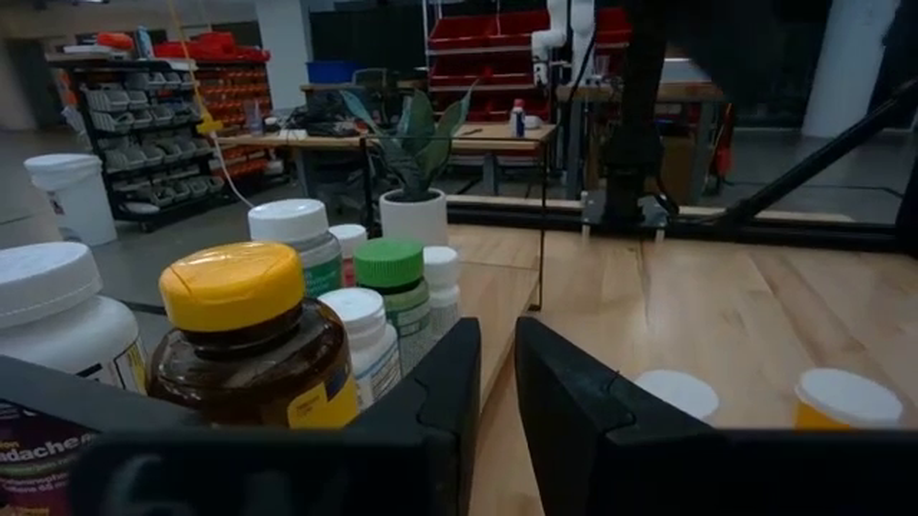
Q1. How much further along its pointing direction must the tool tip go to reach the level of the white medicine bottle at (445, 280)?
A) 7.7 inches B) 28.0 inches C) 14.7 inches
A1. A)

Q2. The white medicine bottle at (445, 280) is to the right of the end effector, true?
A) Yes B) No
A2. B)

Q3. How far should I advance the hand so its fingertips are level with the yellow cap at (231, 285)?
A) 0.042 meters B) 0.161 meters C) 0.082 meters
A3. A)

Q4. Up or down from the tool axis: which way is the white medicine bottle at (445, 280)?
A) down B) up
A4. A)

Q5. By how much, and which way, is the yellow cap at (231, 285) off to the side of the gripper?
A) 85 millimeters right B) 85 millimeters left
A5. B)

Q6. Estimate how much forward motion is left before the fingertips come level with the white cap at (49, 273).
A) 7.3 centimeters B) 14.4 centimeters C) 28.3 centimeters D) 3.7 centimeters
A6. A)

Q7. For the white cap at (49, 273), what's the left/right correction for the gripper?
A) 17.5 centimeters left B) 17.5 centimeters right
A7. A)

